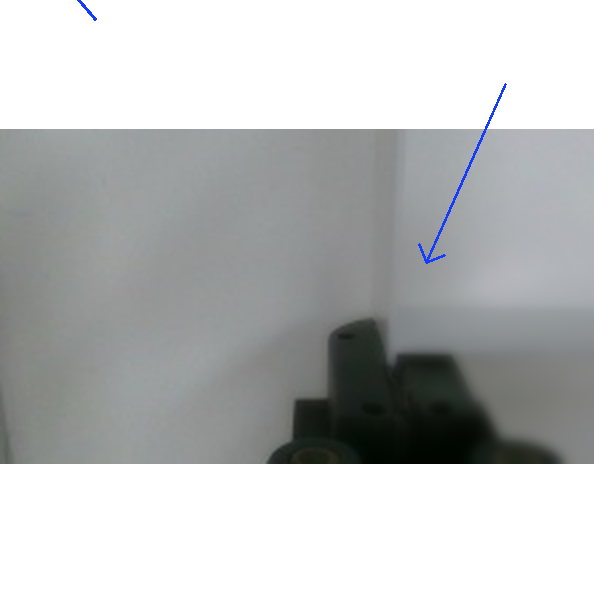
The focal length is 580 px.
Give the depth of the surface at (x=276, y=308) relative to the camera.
about 16.9 cm
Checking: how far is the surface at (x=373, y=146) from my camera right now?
about 15.8 cm
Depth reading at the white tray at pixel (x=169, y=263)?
about 16.9 cm
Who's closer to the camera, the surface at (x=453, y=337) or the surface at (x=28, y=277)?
the surface at (x=453, y=337)
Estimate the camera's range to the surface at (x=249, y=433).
about 17.5 cm
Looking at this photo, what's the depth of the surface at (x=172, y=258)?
about 16.9 cm
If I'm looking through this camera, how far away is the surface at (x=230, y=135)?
about 16.0 cm
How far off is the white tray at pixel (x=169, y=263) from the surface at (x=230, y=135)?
about 4.0 cm
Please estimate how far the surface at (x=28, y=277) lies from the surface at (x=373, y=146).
about 10.6 cm
